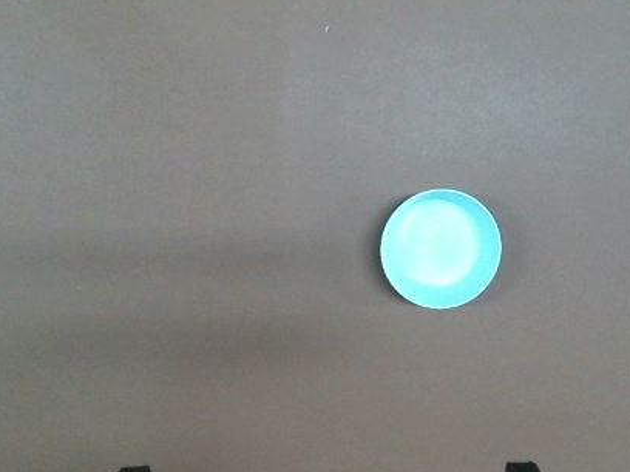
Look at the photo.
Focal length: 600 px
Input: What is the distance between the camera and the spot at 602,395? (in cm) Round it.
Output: about 63 cm
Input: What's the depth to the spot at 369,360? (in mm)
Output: about 650 mm
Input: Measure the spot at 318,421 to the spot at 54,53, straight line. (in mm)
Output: about 474 mm
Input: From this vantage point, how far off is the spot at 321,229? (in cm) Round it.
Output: about 64 cm
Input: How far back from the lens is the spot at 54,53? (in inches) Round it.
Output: about 25 in
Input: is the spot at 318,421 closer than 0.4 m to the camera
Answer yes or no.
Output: no
